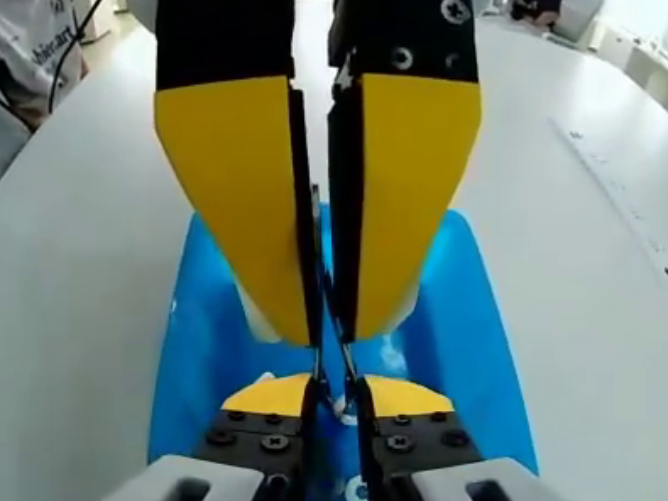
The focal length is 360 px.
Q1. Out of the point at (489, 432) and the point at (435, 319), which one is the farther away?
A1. The point at (435, 319).

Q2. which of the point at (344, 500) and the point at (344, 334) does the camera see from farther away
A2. The point at (344, 500).

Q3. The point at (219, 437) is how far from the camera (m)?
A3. 0.072 meters.

